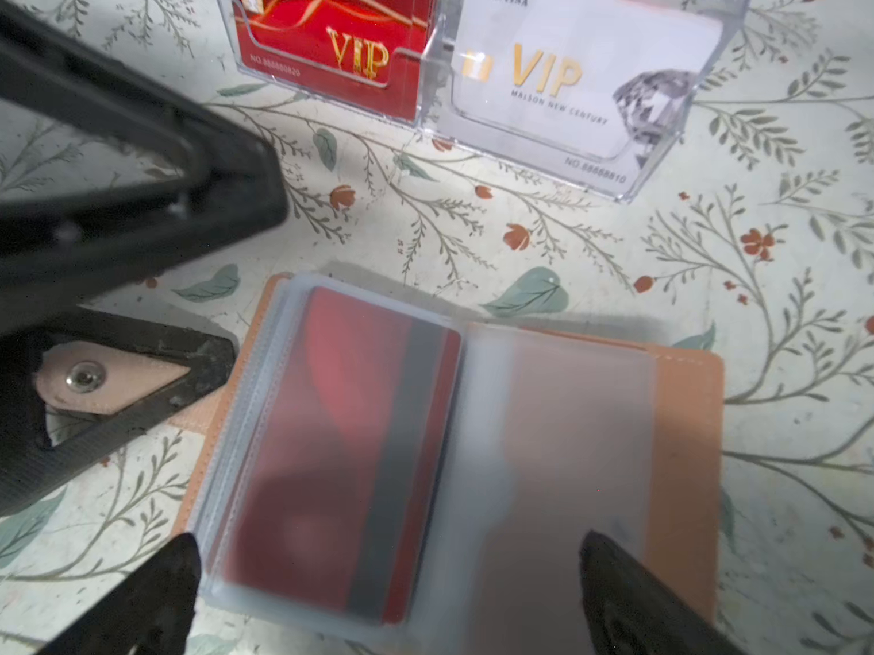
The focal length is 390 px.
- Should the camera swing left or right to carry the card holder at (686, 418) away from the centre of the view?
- left
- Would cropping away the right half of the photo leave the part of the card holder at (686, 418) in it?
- no
